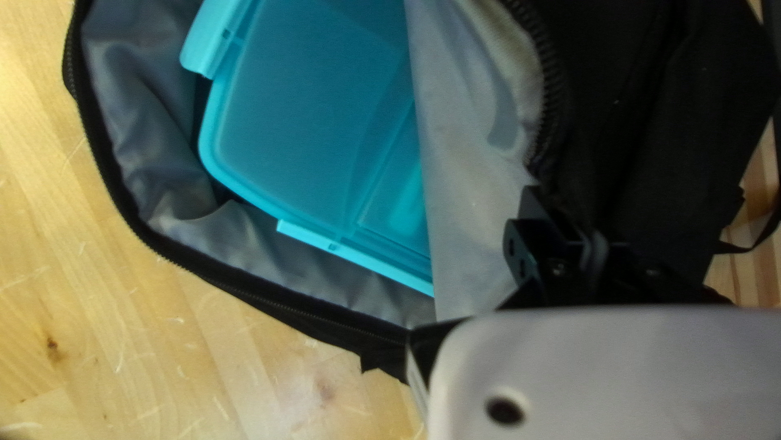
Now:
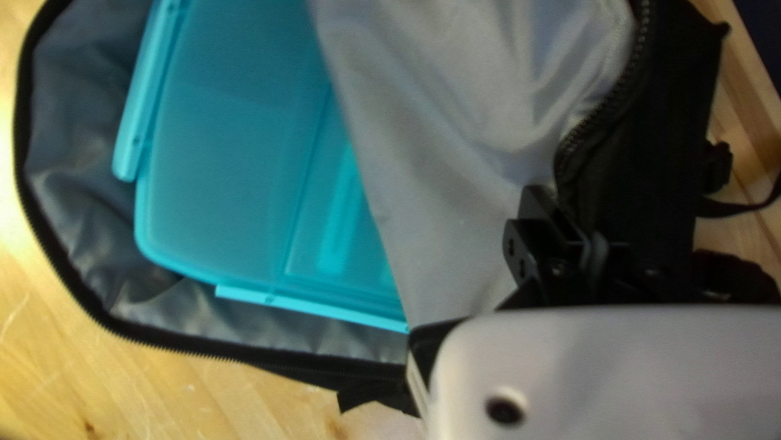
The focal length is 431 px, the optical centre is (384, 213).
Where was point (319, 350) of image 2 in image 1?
[354, 306]
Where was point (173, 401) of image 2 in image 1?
[156, 331]
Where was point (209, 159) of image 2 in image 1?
[294, 75]
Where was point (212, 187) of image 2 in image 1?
[290, 107]
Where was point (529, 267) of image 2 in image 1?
on the gripper
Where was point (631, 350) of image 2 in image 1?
on the gripper
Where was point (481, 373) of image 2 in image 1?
on the gripper
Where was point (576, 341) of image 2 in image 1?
on the gripper
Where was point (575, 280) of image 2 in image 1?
on the gripper
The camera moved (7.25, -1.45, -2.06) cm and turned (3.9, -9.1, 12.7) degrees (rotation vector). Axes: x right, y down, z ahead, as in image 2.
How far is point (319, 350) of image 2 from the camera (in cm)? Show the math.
In image 1: (354, 306)
Lens distortion: small
With the camera's turn undone = (354, 306) rotated by (-3.9, 9.1, -12.7) degrees = (447, 334)
Shift in x = 447 - 319 = 128 px
Pixels from centre = 447 - 384 = 63 px
Depth = (focal length * move right - pixels from centre * move ahead) / shift = (431 * 7.25 - 63 * (-2.06)) / 128 = (3124.75 - (-129.78)) / 128 = 3254.53 / 128 = 25.4 cm
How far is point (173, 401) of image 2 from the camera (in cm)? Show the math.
In image 1: (156, 331)
Lens distortion: small
With the camera's turn undone = (156, 331) rotated by (-3.9, 9.1, -12.7) degrees = (265, 393)
Shift in x = 265 - 173 = 92 px
Pixels from centre = 265 - 384 = -119 px
Depth = (focal length * move right - pixels from centre * move ahead) / shift = (431 * 7.25 - (-119) * (-2.06)) / 92 = (3124.75 - 245.14) / 92 = 2879.61 / 92 = 31.3 cm
